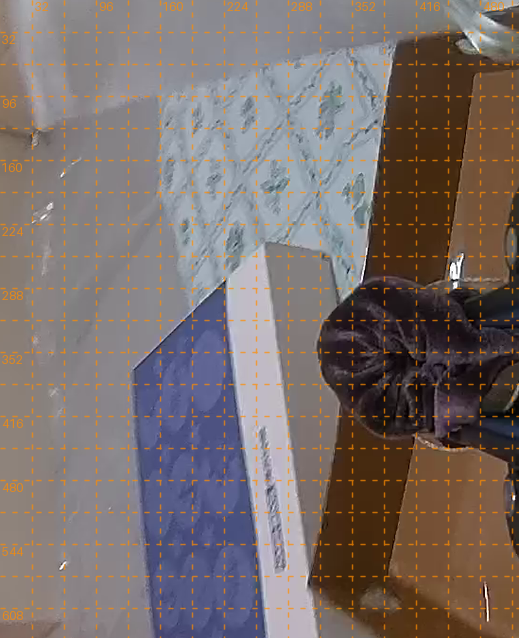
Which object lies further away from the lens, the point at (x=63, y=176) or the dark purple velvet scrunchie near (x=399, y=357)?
The point at (x=63, y=176) is the more distant one.

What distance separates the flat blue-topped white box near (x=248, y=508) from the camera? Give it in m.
Maybe 0.488 m.

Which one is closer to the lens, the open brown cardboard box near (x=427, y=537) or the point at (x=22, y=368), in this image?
The open brown cardboard box near (x=427, y=537) sits closer.

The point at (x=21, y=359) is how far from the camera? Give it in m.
It's roughly 1.406 m from the lens.

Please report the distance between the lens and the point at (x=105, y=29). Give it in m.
It's about 0.203 m away.

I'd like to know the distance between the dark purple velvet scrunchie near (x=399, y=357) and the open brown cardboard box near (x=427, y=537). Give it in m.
It comes to 0.291 m.

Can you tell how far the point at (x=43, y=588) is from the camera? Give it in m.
The point at (x=43, y=588) sits about 1.166 m away.

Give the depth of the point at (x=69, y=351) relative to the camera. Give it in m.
I'd say 1.137 m.

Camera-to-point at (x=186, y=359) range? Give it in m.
Maybe 0.595 m.

